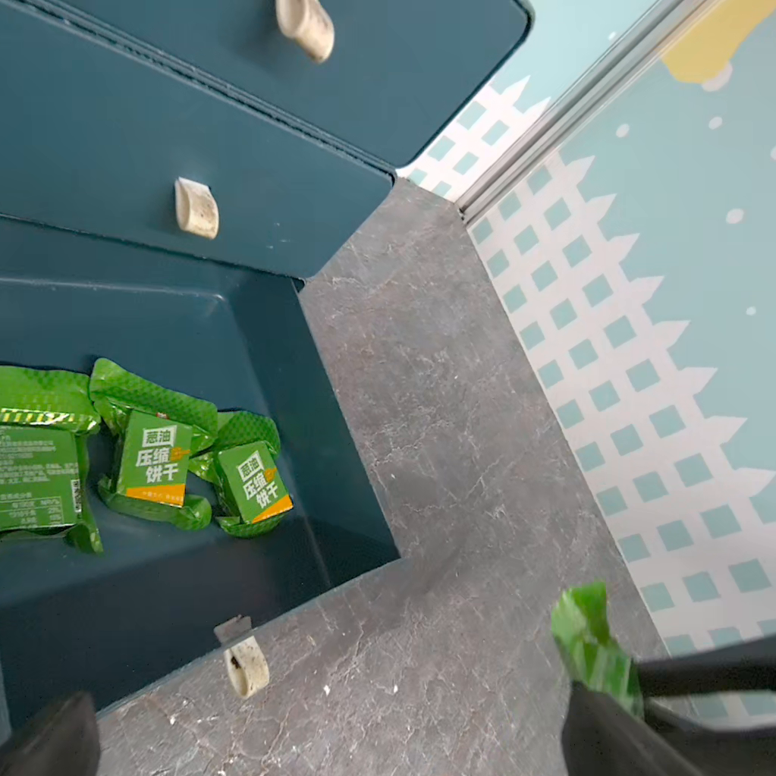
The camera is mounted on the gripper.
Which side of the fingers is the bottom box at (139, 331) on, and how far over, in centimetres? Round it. 11 left
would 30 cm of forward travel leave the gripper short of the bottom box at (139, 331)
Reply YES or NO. NO
